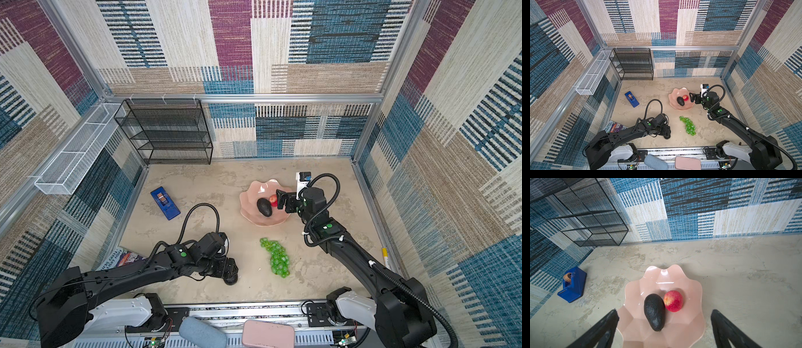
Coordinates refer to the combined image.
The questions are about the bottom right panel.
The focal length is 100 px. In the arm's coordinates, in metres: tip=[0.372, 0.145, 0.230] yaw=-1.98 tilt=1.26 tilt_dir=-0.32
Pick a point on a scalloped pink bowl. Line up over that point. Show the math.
Scalloped pink bowl: at (662, 273)
Going straight down, the gripper lands at: (685, 343)
Gap right in the image: about -0.058 m
Gap up in the image: about 0.194 m
Image right, in the arm's axes = (cos(yaw), sin(yaw)) = (cos(-1.98), sin(-1.98)) = (-0.398, -0.917)
Image up, in the arm's axes = (-sin(yaw), cos(yaw)) = (0.917, -0.398)
Move = gap right * image right + gap up * image up = -0.058 * (-0.398, -0.917) + 0.194 * (0.917, -0.398) = (0.201, -0.024) m
New position = tip + move = (0.372, 0.145) + (0.201, -0.024) = (0.573, 0.121) m
Distance to move = sqrt(0.201^2 + (-0.024)^2) = 0.202 m
Lined up before the move (within 0.02 m)? 0.202 >= 0.02, so no
